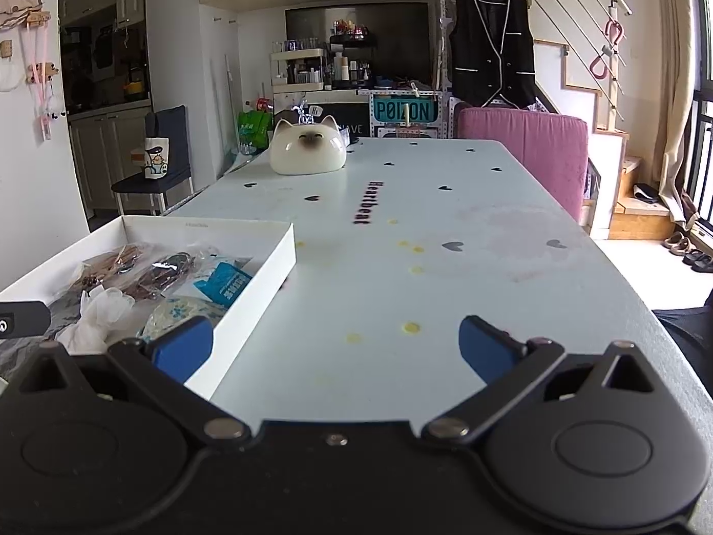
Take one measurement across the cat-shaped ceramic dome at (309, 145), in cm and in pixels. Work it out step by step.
Actual span ≈ 16.9 cm
Opposite edges: (269, 148), (344, 143)
Apparent span = √((344 - 269)² + (148 - 143)²) = 75 px
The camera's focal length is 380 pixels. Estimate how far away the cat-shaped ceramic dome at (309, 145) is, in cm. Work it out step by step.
Distance from the camera = focal length × actual span / apparent span = 380 × 16.9 / 75 = 85.6 cm
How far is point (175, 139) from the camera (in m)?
2.10
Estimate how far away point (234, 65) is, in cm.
249.3
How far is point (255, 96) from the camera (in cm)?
266.1
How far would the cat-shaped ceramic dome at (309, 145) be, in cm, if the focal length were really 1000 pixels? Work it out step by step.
Distance from the camera = focal length × actual span / apparent span = 1000 × 16.9 / 75 = 225.3 cm
